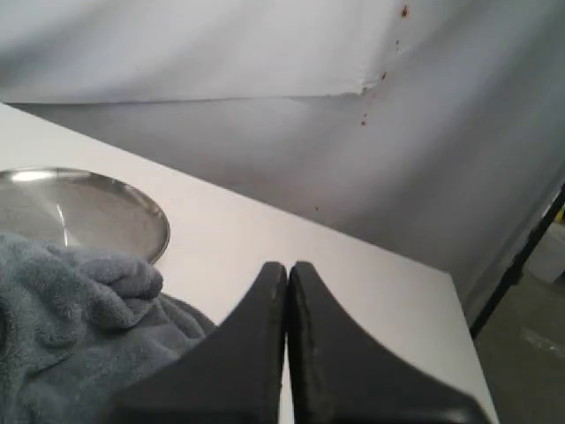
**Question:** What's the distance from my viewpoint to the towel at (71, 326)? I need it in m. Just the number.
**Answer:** 0.358

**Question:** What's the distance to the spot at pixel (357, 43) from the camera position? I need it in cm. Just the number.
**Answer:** 91.5

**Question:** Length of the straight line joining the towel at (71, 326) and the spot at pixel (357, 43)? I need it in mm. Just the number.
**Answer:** 774

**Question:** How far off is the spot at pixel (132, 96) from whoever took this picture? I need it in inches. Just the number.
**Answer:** 40.2

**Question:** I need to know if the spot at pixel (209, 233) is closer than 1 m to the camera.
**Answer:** Yes.

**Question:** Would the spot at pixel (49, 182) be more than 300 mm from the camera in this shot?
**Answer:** Yes.

